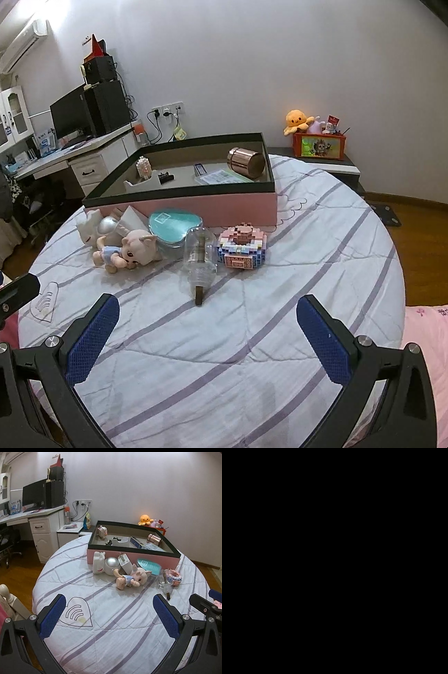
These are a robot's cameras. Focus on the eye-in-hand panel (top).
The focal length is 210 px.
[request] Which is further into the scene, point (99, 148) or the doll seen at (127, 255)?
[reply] Point (99, 148)
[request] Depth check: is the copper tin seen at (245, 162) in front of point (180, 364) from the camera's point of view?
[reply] No
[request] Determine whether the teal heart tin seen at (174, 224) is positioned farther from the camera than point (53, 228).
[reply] No
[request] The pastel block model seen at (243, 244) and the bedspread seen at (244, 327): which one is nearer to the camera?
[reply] The bedspread
